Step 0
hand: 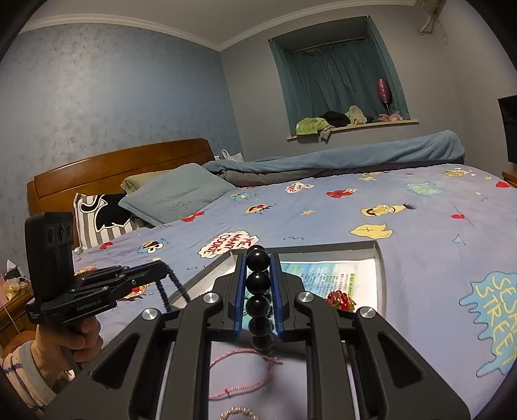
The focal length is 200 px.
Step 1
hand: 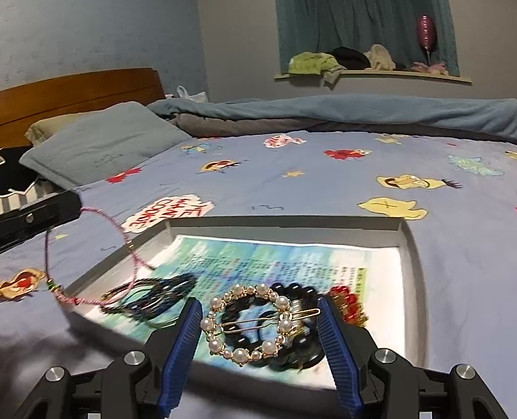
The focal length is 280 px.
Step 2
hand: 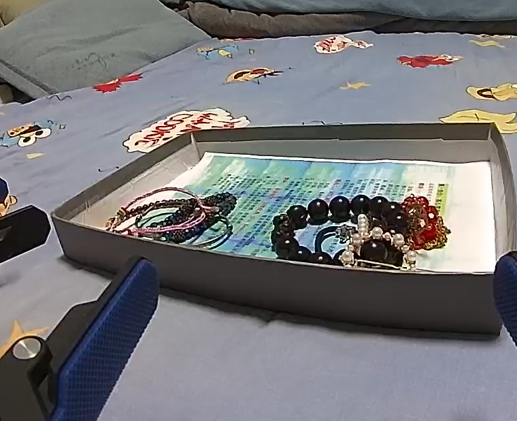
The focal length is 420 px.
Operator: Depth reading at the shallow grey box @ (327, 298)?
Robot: Roughly 19 cm.
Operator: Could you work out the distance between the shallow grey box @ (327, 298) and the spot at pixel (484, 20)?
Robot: It's about 108 cm.
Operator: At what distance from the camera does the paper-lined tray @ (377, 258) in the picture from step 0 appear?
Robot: Approximately 25 cm.
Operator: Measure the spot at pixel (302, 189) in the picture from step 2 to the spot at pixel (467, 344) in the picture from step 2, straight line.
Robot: ~19 cm
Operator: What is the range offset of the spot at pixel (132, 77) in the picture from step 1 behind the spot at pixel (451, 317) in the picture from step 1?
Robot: 139 cm more distance.
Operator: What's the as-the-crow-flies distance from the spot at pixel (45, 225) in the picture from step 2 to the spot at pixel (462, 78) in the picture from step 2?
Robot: I get 61 cm.
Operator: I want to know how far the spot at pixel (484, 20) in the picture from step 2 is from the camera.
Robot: I'd say 93 cm.
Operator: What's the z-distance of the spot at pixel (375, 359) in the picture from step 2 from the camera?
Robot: About 17 cm.
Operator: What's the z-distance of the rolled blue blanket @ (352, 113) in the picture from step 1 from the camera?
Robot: Roughly 104 cm from the viewpoint.
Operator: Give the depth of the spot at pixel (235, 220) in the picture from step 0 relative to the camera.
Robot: It's 73 cm away.
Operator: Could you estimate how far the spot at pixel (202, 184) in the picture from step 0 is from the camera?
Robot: That's 126 cm.
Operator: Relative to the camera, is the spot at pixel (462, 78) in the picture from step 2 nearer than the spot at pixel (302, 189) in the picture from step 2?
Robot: no
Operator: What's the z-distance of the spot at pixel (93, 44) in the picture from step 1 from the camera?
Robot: Estimated at 129 cm.
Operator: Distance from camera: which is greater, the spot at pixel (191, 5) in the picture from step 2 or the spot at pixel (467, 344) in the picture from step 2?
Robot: I think the spot at pixel (191, 5) in the picture from step 2.
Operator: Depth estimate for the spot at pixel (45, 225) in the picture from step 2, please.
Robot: Approximately 18 cm.
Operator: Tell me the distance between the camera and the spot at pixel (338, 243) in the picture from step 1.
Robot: 28 cm or so.
